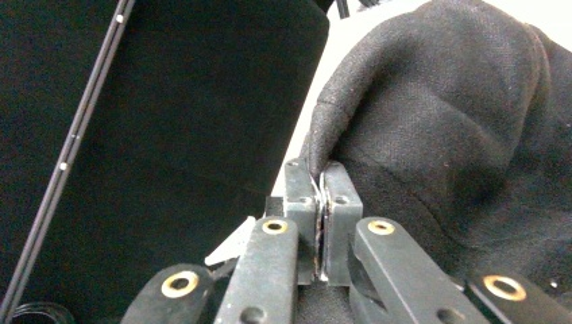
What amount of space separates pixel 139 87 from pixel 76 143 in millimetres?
273

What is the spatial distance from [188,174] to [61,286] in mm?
598

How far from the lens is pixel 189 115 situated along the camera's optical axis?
3.691 feet

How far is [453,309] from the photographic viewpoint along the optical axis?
0.161 ft

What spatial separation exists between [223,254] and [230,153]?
0.851 m

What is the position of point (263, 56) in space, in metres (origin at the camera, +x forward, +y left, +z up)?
(1.221, 0.091, 0.440)

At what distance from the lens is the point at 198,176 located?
3.943 feet

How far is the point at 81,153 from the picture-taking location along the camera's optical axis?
0.976 meters

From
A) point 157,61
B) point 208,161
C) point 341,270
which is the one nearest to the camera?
point 341,270

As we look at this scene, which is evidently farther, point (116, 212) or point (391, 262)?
point (116, 212)

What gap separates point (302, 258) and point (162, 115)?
43.59 inches

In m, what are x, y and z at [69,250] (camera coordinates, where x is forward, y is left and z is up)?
(1.038, 0.771, -0.317)

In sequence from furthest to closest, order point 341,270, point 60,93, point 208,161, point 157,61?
point 208,161
point 157,61
point 60,93
point 341,270

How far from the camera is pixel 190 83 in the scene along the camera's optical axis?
1.100 meters

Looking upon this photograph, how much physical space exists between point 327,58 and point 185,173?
0.761 metres

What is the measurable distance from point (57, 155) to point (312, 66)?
1.044 m

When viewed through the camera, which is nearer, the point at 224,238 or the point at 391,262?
the point at 391,262

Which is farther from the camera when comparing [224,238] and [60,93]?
[224,238]

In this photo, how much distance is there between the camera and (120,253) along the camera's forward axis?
112.8 cm

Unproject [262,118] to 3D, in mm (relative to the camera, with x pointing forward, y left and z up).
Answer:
(1280, 101, 189)

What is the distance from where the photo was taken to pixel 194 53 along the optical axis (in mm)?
1083

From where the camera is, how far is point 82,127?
936mm

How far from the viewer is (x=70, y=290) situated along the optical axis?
1.081m
